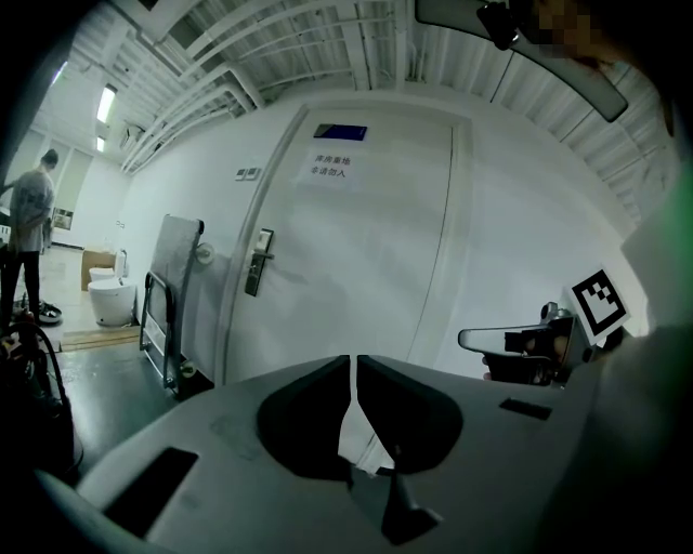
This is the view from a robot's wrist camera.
Please report the distance between the lens and the spot at (392,265). Round it. Say it as you would aloud. sixty-four centimetres
Give me the depth of the spot at (336,154). Round it. Say it as you would aloud. seventy-one centimetres
Is the spot at (251,290) at less than 50 centimetres from the camera? no
distance from camera to the spot at (318,314)? Round it. Say it as you would aloud. sixty-seven centimetres
Could you check if the spot at (455,200) is closer to the camera than 40 centimetres? no
So how far away from us is the spot at (434,207) in this picture? Round it. Say it as you would aloud. sixty-three centimetres
